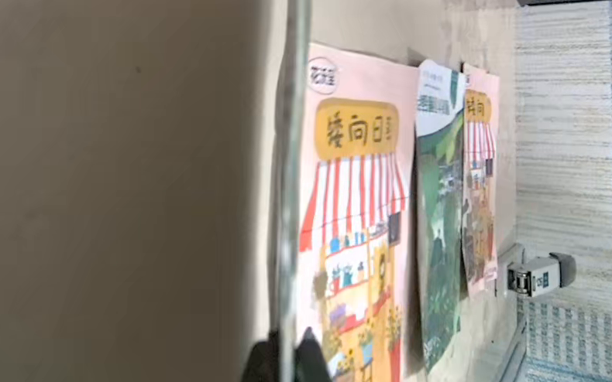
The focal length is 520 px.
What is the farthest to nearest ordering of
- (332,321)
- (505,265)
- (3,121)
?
(505,265) → (332,321) → (3,121)

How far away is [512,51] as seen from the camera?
589 mm

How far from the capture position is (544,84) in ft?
2.211

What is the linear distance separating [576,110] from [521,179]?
10.9 centimetres

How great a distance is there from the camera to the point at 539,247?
27.71 inches

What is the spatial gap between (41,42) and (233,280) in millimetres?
88

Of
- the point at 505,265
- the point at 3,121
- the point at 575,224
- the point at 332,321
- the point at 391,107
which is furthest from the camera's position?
the point at 575,224

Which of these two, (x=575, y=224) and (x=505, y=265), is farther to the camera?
(x=575, y=224)

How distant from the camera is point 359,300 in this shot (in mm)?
237

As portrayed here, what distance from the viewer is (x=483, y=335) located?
0.481 meters

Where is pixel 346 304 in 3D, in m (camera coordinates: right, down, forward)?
(0.016, 0.041, 0.230)

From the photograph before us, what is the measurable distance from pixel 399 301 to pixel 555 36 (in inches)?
20.53

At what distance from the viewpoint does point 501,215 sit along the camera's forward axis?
0.547 m

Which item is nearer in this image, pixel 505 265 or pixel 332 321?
pixel 332 321

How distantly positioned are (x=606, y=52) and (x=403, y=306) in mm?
515

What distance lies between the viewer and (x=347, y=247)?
0.226m

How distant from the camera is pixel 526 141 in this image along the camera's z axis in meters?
0.696

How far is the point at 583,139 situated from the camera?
661mm

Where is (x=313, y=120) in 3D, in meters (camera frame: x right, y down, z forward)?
(0.002, -0.026, 0.194)

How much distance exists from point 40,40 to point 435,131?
0.857 feet

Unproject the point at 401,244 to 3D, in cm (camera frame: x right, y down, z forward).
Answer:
(4.9, 2.3, 28.6)

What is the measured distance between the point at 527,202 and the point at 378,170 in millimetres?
521

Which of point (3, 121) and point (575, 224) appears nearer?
point (3, 121)
